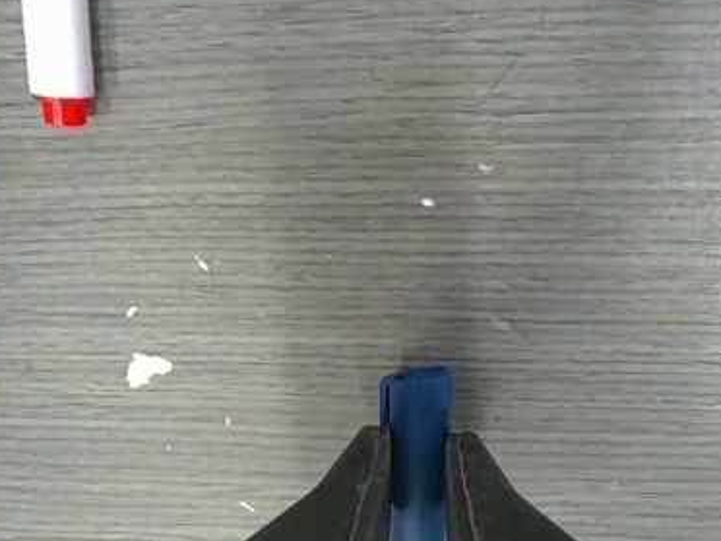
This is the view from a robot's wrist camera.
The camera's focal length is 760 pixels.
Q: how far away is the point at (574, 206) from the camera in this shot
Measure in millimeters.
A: 134 millimeters
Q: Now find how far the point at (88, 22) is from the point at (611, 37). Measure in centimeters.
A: 8.6 centimeters
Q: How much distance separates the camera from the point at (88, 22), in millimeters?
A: 134 millimeters
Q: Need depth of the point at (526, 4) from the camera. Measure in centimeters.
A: 12.5 centimeters
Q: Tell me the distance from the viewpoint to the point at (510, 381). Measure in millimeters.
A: 147 millimeters
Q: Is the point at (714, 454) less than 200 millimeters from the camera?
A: yes
